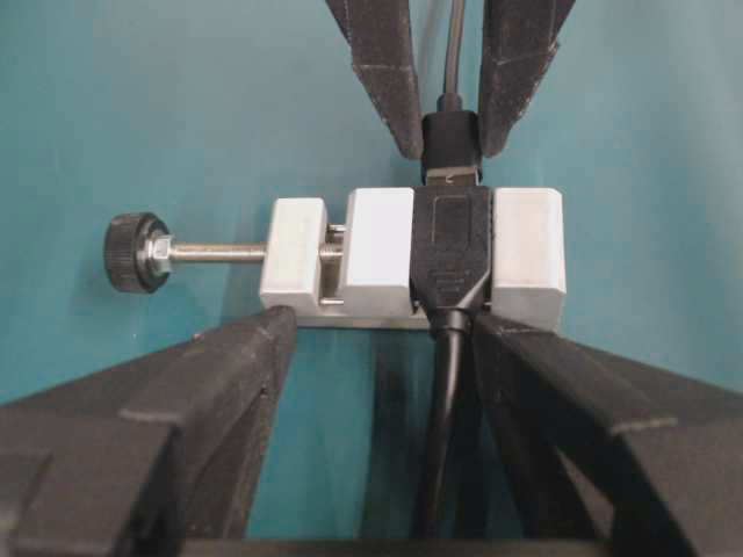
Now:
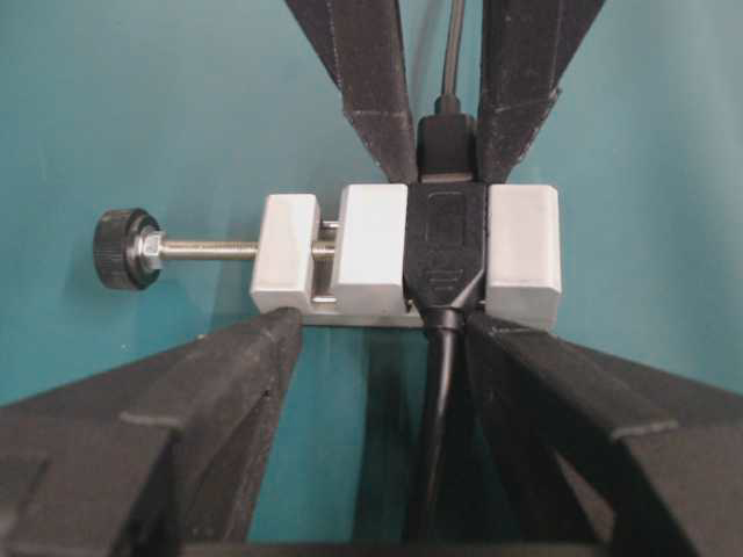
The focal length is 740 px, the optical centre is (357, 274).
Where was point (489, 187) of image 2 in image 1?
[493, 191]
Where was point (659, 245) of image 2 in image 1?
[662, 247]
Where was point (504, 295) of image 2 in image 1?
[510, 296]
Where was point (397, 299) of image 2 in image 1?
[404, 301]
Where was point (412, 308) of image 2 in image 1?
[419, 309]
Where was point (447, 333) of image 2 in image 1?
[453, 334]
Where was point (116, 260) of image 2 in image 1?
[126, 263]
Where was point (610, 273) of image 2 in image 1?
[613, 275]
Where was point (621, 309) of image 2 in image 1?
[624, 310]
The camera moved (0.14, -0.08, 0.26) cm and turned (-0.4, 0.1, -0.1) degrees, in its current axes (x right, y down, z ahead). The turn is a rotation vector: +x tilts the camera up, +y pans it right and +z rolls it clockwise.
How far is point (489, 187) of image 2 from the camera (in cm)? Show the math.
Same point in image 1: (493, 191)
Lens distortion: small
With the camera's turn undone = (493, 191) rotated by (0.4, -0.1, 0.1) degrees = (492, 186)
Shift in x = 492 - 489 = 3 px, too small to triangulate
Depth ≈ 16.3 cm
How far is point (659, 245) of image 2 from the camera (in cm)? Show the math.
Same point in image 1: (662, 247)
Lens distortion: small
With the camera's turn undone = (662, 247) rotated by (0.4, -0.1, 0.1) degrees = (661, 242)
Shift in y = 242 - 245 = -3 px, too small to triangulate
Depth ≈ 17.9 cm
